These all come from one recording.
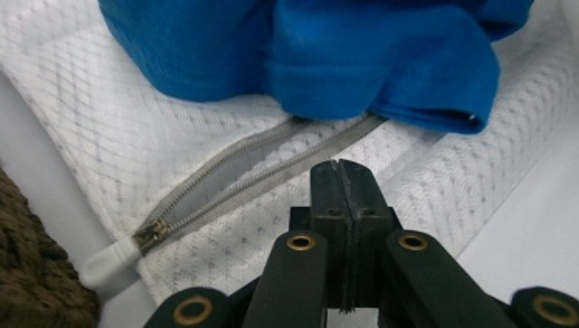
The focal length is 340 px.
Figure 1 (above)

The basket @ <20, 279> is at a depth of 3.5 in.
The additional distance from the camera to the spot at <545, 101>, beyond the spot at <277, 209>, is 1.7 in.
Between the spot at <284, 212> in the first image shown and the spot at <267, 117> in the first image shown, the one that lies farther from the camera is the spot at <267, 117> in the first image shown.
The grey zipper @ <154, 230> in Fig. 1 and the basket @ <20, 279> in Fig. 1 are 1.4 in apart.
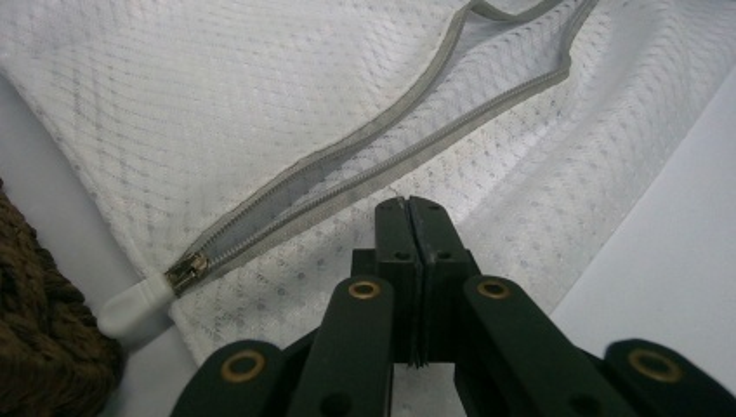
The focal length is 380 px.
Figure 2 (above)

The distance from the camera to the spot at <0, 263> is 3.4 in.
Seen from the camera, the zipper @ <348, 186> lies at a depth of 4.1 in.
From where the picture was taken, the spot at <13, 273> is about 3.5 in away.
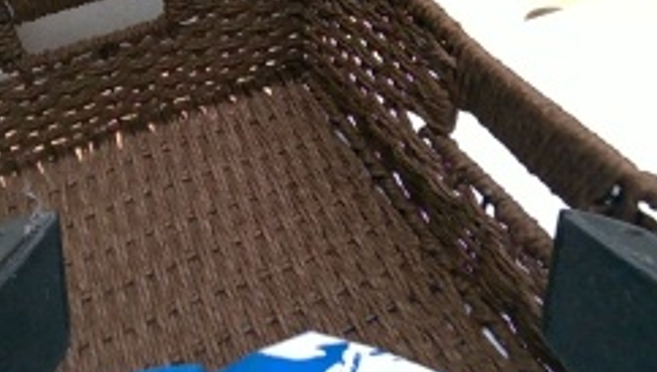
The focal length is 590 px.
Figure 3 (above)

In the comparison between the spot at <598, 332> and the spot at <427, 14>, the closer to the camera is the spot at <598, 332>.
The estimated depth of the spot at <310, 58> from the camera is 15.2 in.
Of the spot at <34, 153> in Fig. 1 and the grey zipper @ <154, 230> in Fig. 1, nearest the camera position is the grey zipper @ <154, 230> in Fig. 1.
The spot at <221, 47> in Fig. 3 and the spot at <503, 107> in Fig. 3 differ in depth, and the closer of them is the spot at <503, 107> in Fig. 3.
